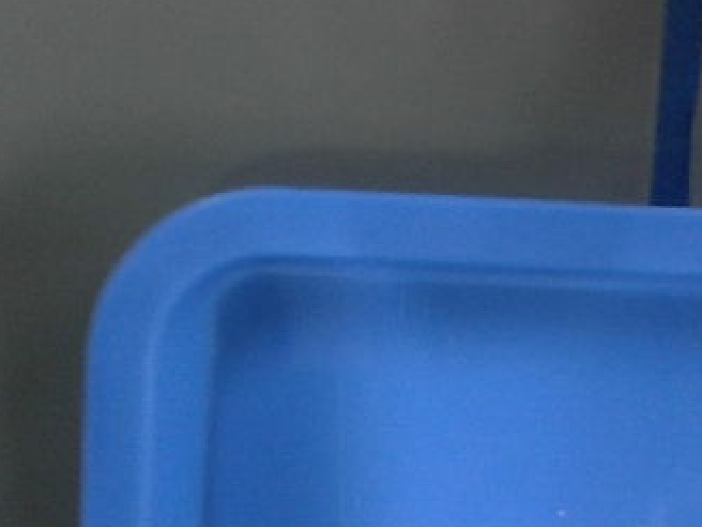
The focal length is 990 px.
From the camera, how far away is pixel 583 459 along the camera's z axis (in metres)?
0.257

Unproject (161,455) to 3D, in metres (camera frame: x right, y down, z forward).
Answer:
(-0.042, 0.043, 0.218)

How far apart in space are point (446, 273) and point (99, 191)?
8.4 cm

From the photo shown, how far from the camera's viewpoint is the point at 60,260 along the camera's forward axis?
23.5 centimetres

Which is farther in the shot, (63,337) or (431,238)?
(63,337)

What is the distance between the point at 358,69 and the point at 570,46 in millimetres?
50

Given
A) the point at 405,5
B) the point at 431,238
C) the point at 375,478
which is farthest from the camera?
the point at 375,478

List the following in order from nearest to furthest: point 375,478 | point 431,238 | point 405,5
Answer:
point 431,238
point 405,5
point 375,478

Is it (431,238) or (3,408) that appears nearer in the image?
(431,238)

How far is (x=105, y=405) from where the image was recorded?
211mm

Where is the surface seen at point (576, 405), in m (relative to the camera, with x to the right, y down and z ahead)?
(0.058, 0.036, 0.254)

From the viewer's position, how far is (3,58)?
0.225 meters

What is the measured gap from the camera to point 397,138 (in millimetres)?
237

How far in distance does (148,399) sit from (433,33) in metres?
0.106

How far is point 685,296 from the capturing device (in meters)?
0.249

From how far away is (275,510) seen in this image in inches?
9.85

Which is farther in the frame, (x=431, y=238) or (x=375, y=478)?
(x=375, y=478)

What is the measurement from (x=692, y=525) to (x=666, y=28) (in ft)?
0.424

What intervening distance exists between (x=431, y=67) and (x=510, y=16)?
0.022 m

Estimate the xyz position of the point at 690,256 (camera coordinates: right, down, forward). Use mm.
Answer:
(74, -2, 217)

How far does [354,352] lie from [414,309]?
1.8 cm

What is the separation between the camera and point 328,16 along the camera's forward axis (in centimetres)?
23.0

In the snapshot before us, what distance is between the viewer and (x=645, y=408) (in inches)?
10.07
